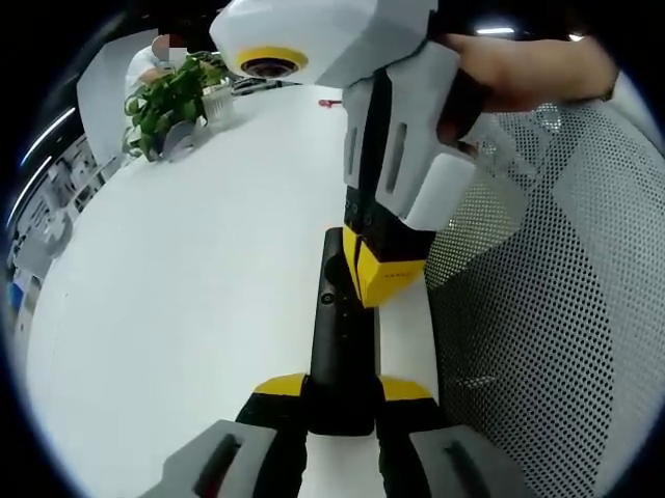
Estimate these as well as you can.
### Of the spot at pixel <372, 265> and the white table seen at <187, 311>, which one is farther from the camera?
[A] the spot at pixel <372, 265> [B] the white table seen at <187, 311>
[B] the white table seen at <187, 311>

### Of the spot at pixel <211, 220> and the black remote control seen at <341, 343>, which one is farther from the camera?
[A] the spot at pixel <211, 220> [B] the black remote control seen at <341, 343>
[A] the spot at pixel <211, 220>

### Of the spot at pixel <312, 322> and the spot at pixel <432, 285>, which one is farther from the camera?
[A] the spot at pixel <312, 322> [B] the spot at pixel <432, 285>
[B] the spot at pixel <432, 285>

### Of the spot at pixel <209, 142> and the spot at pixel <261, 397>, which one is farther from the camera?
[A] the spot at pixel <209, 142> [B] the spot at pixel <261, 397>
[A] the spot at pixel <209, 142>

